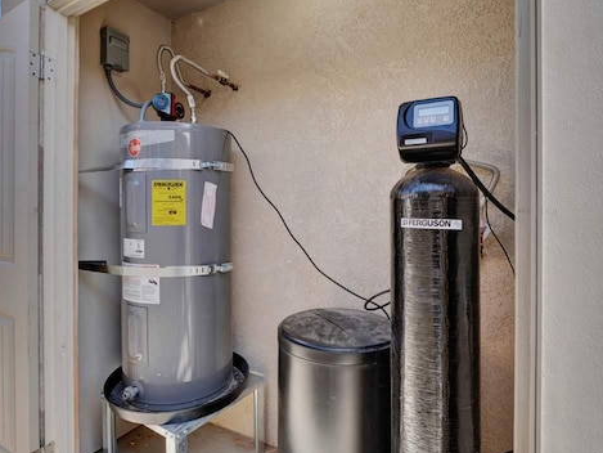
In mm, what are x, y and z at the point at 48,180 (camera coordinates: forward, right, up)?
(1364, -1037, 187)

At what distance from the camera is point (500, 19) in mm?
1324

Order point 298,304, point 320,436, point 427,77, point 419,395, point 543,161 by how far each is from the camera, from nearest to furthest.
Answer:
point 543,161 < point 419,395 < point 320,436 < point 427,77 < point 298,304

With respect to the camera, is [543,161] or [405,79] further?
[405,79]

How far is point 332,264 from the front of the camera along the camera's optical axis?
171 centimetres

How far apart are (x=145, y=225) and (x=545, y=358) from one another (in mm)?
1400

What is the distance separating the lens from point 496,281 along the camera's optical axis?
53.7 inches

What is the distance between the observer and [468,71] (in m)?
1.39

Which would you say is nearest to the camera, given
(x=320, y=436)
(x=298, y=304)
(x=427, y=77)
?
(x=320, y=436)

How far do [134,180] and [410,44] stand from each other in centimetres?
133

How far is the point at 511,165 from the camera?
52.1 inches

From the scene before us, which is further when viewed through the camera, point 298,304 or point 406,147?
point 298,304

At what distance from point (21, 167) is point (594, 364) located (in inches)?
72.4

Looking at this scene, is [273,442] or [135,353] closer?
[135,353]

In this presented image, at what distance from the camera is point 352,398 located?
3.88 ft

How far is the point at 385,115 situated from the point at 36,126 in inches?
57.1

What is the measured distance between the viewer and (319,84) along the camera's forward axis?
5.59 ft

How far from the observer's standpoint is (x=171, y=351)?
1507 mm

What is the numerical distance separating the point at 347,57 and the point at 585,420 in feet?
5.05

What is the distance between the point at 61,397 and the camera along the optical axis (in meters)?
1.40

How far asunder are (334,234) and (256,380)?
0.88m

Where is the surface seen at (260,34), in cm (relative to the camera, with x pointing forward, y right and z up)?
(185, -23, 104)

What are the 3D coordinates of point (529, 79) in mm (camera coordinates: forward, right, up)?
(669, 422, 276)
